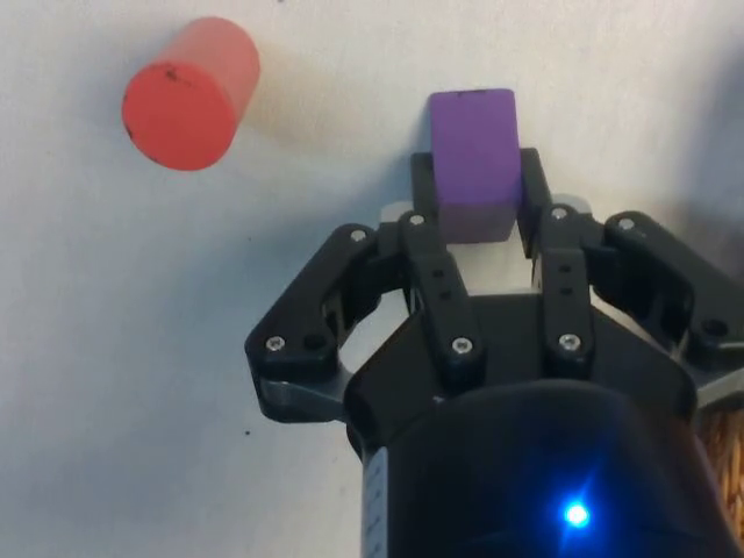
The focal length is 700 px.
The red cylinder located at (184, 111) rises 6.1 cm from the work surface.
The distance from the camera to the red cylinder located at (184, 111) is 18.1 cm.
